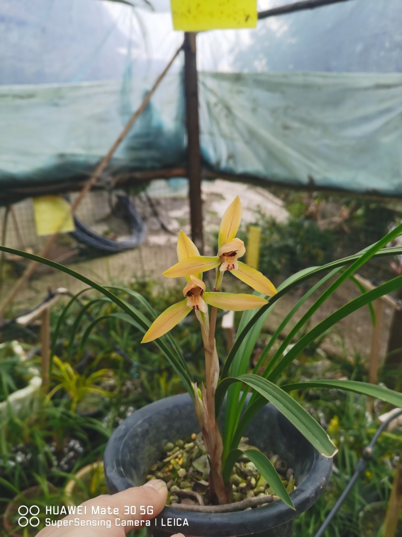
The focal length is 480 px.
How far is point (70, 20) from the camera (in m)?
1.523
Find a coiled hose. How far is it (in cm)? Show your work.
Position in the image: (111, 242)
Opposite edges: (77, 240), (143, 222)
Apparent size = √((143 − 77)² + (240 − 222)²) = 68 px
Real size ≈ 42.8 cm
Distance from the camera = focal length × real size ÷ apparent size = 480 × 42.8 ÷ 68 = 302.1 cm
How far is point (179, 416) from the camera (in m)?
0.963
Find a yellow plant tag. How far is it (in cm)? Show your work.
Position in the image: (254, 246)
Opposite edges: (252, 267), (255, 225)
Apparent size = √((255 − 252)² + (267 − 225)²) = 42 px
Real size ≈ 14.7 cm
Distance from the camera = focal length × real size ÷ apparent size = 480 × 14.7 ÷ 42 = 168.0 cm
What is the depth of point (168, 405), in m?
0.964
